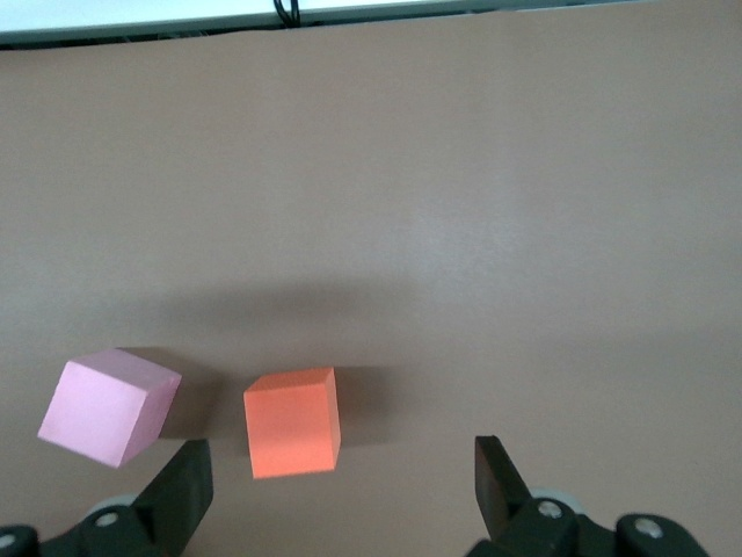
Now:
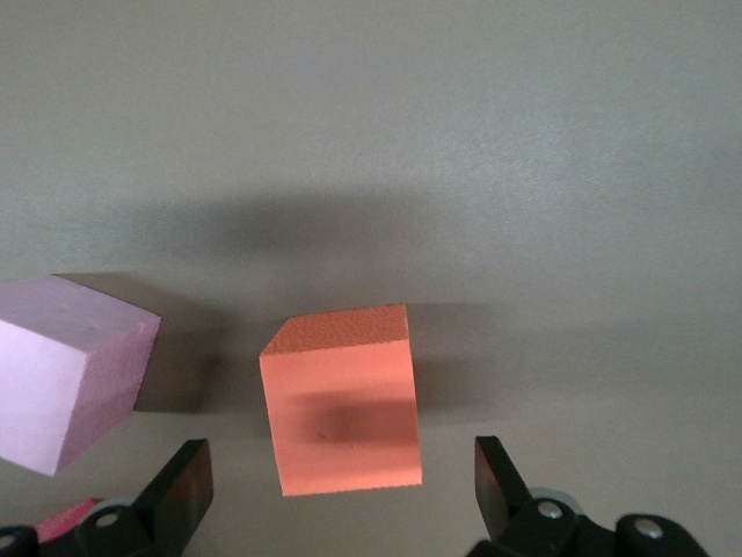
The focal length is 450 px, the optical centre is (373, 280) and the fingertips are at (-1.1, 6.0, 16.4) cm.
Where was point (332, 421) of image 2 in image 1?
[284, 431]
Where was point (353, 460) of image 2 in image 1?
[294, 454]
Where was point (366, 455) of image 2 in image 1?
[302, 451]
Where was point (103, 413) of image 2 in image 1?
[145, 433]
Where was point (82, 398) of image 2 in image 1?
[139, 420]
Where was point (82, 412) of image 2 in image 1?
[138, 429]
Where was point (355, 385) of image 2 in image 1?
[297, 409]
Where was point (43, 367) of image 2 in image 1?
[120, 399]
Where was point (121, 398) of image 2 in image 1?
[154, 426]
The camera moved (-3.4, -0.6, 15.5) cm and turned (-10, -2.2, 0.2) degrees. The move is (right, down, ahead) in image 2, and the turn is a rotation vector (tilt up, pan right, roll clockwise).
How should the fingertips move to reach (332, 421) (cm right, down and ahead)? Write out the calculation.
Match in image 1: (284, 431)
Lens distortion: small
With the camera's turn undone = (284, 431) rotated by (10, 2.2, -0.2) degrees = (306, 347)
Shift in y = 347 - 421 = -74 px
Pixels from centre = 347 - 280 = 67 px
Depth = (focal length · move down - pixels from centre · move ahead) / shift = (450 · (-0.6) - 67 · 15.5) / (-74) = (-270 - 1038.5) / (-74) = -1308.5 / (-74) = 17.7 cm
Right of the camera = (x - centre x) · depth / focal length = (332 - 373) · 17.7 / 450 = -1.6 cm
Down from the camera = (y - centre y) · depth / focal length = (421 - 280) · 17.7 / 450 = 5.5 cm
Offset = (right, down, depth) - fingertips = (-1.6, 5.5, 17.7) - (-1.1, 6.0, 16.4) = (-0.5, -0.5, 1.3) cm
Between the fingers? maybe
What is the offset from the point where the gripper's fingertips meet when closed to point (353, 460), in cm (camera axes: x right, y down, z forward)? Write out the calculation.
Match in image 1: (294, 454)
Lens distortion: small
With the camera's turn undone = (294, 454) rotated by (10, 2.2, -0.2) degrees = (316, 368)
Shift in y = 368 - 460 = -92 px
Pixels from centre = 368 - 280 = 88 px
Depth = (focal length · move down - pixels from centre · move ahead) / shift = (450 · (-0.6) - 88 · 15.5) / (-92) = (-270 - 1364) / (-92) = -1634 / (-92) = 17.8 cm
Right of the camera = (x - centre x) · depth / focal length = (353 - 373) · 17.8 / 450 = -0.8 cm
Down from the camera = (y - centre y) · depth / focal length = (460 - 280) · 17.8 / 450 = 7.1 cm
Offset = (right, down, depth) - fingertips = (-0.8, 7.1, 17.8) - (-1.1, 6.0, 16.4) = (0.3, 1.1, 1.4) cm
Between the fingers? maybe
